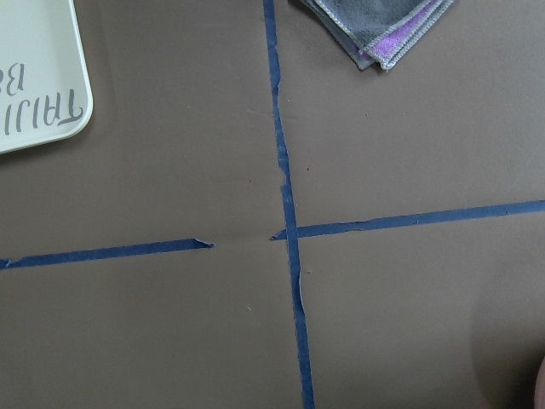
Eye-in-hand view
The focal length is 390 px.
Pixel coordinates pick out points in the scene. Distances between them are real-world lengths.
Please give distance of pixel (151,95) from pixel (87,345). 9.6 in
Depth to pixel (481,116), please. 14.2 in
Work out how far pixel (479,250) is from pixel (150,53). 14.1 in
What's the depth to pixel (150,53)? 14.8 in
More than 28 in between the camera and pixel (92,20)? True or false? false
